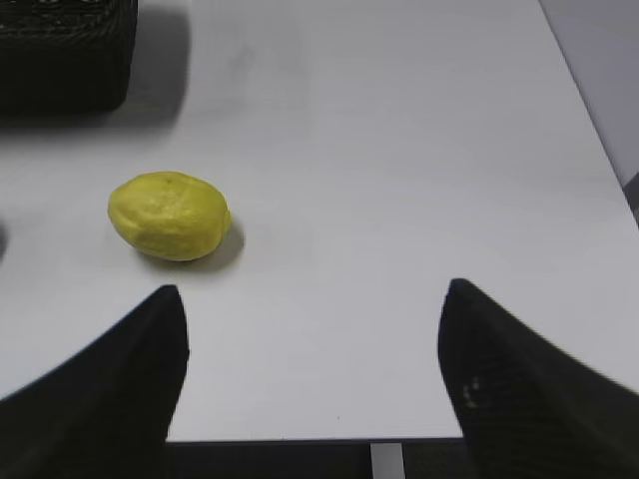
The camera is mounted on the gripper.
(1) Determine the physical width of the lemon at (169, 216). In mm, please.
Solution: About 84 millimetres, judging by the image.
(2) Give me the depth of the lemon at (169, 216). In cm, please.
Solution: Somewhere near 33.7 centimetres.
